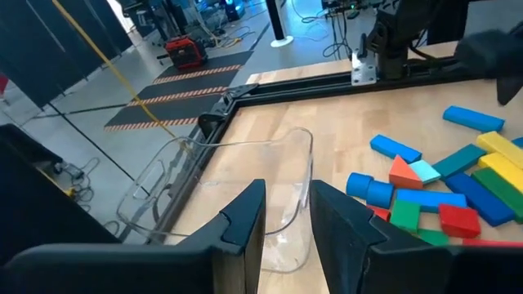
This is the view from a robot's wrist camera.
Query: How long is a straight line from the fingertips to the yellow block seen at x=493, y=142 in m? Roughly is fine.
Result: Roughly 0.39 metres
Query: Please say if the short blue block seen at x=391, y=148 is on the left or right of the tool.
Result: Right
Query: Along the approach axis only, how far from the fingertips to the short blue block seen at x=391, y=148 in m? Roughly is fine.
Result: Roughly 0.29 metres
Query: What is the remaining forward travel for the fingers to reach the long green block seen at x=485, y=175 in m? Roughly is fine.
Result: Roughly 0.20 metres
Query: Work out how far left or right the long green block seen at x=485, y=175 is from the claw. Give it in m. Roughly is fine.
Result: Right 0.27 metres
